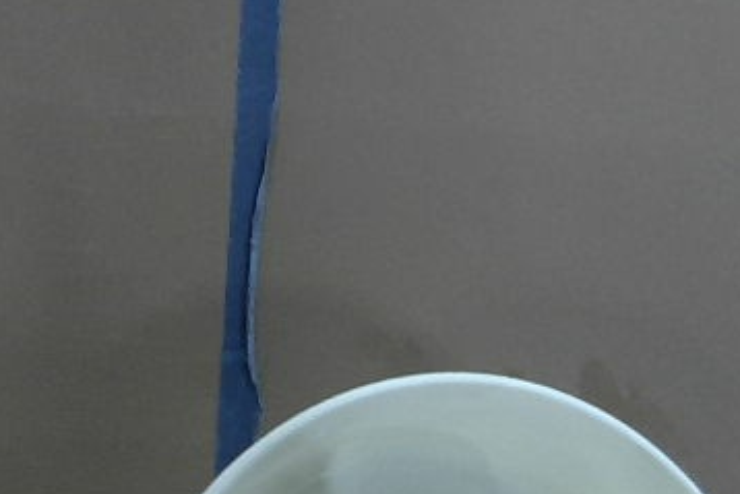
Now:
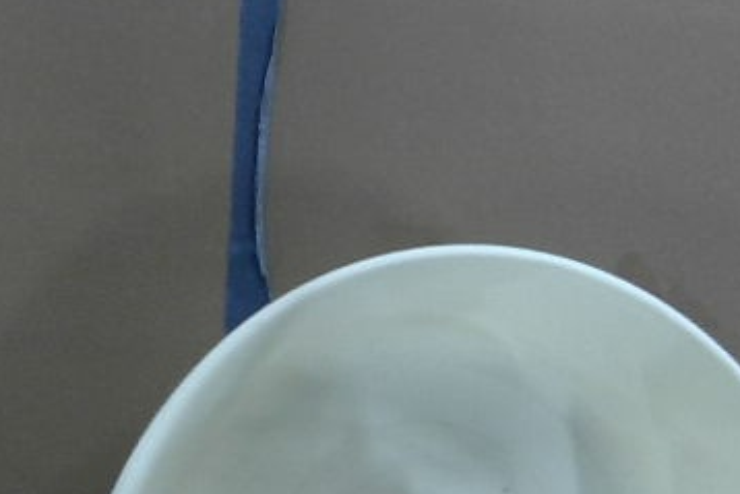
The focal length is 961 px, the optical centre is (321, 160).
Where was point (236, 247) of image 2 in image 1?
[229, 355]
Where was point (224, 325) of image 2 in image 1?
[217, 432]
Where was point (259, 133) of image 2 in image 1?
[252, 247]
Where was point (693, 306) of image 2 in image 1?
[651, 410]
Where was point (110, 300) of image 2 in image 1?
[111, 407]
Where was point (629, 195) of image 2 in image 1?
[592, 305]
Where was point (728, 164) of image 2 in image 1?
[683, 276]
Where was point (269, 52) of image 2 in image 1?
[262, 171]
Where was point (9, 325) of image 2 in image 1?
[15, 432]
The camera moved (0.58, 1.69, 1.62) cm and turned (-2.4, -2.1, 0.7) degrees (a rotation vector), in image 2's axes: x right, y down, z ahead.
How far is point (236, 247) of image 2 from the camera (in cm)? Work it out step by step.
Match in image 1: (229, 355)
Lens distortion: small
Without the rotation = (229, 355) rotated by (2.4, 2.1, -0.7) degrees = (267, 314)
Disparity in y = 314 - 247 = 67 px
Pixels from centre = 314 - 160 = 154 px
Depth = (focal length · move down - pixels from centre · move ahead) / disparity = (961 · 1.69 - 154 · 1.62) / 67 = (1624.09 - 249.48) / 67 = 1374.61 / 67 = 20.5 cm
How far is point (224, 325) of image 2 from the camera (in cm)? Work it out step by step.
Match in image 1: (217, 432)
Lens distortion: small
Without the rotation = (217, 432) rotated by (2.4, 2.1, -0.7) degrees = (256, 389)
Disparity in y = 389 - 325 = 64 px
Pixels from centre = 389 - 160 = 229 px
Depth = (focal length · move down - pixels from centre · move ahead) / disparity = (961 · 1.69 - 229 · 1.62) / 64 = (1624.09 - 370.98) / 64 = 1253.11 / 64 = 19.6 cm
